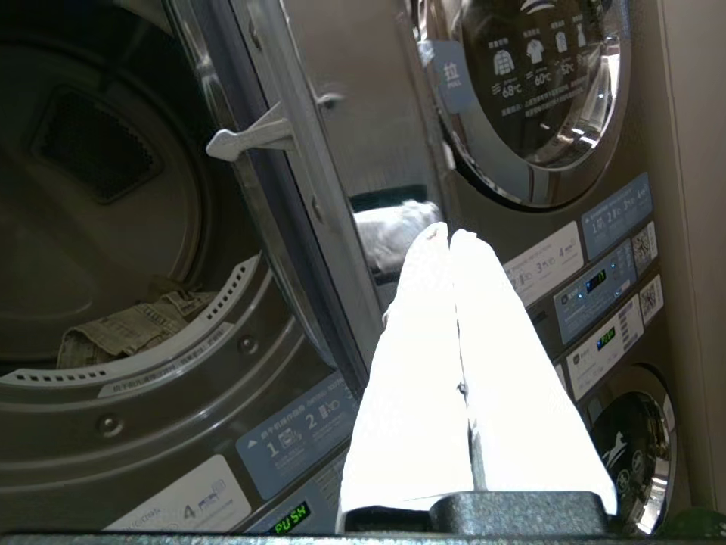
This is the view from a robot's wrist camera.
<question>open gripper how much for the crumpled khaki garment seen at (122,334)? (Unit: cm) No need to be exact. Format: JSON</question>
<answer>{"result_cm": 5}</answer>
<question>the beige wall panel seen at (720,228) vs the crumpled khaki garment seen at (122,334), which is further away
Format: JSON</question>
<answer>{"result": "beige wall panel"}</answer>
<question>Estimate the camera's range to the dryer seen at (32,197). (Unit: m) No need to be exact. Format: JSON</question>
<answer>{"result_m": 0.48}</answer>
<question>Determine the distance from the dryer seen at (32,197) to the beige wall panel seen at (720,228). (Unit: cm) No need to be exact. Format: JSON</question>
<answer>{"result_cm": 142}</answer>
